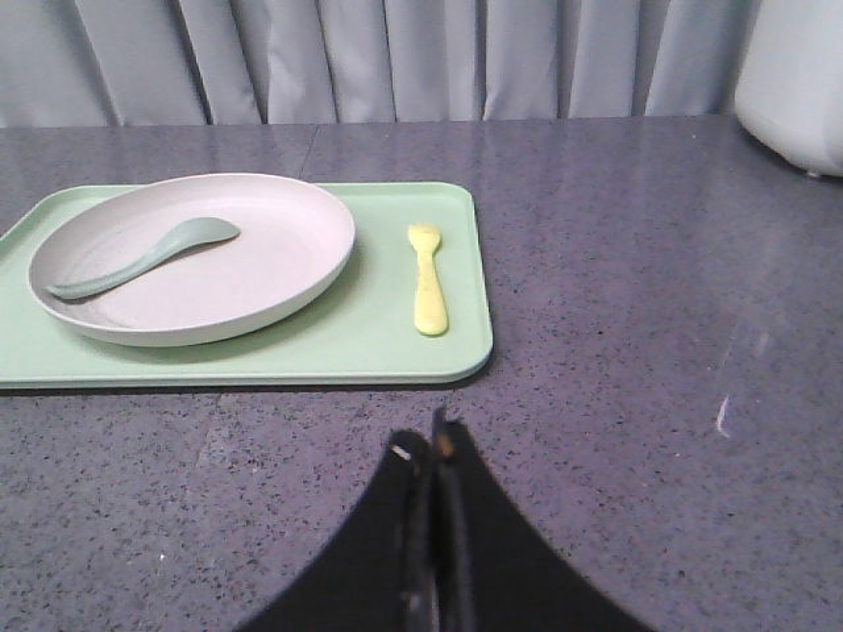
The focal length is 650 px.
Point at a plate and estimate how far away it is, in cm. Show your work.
Pixel: (232, 289)
Edges: (31, 287), (353, 233)
Size in the image = √((353 - 31)² + (287 - 233)²) = 326 px
Real size ≈ 21.5 cm
Distance from the camera = focal length × real size / size in the image = 650 × 21.5 / 326 = 42.9 cm
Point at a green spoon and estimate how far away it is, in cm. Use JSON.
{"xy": [198, 231], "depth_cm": 50.4}
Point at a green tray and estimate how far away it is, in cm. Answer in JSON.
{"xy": [356, 336], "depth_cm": 42.2}
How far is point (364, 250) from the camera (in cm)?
51.3
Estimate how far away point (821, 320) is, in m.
0.43
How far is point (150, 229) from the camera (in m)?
0.53
